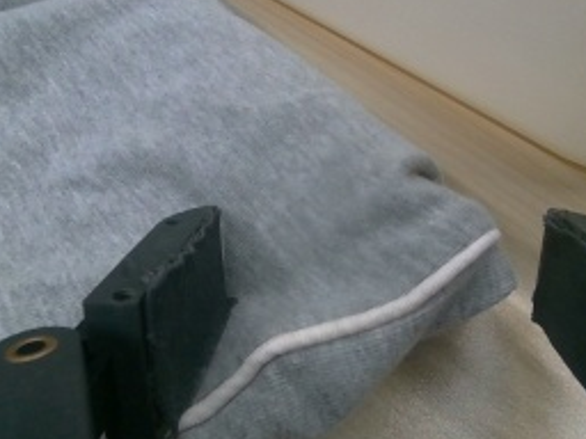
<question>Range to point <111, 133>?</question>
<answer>13.9 centimetres</answer>
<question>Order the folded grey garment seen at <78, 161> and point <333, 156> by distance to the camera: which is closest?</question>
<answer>point <333, 156></answer>
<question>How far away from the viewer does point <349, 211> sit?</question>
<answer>10.3 centimetres</answer>
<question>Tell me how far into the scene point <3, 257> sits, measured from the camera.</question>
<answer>12.0 centimetres</answer>
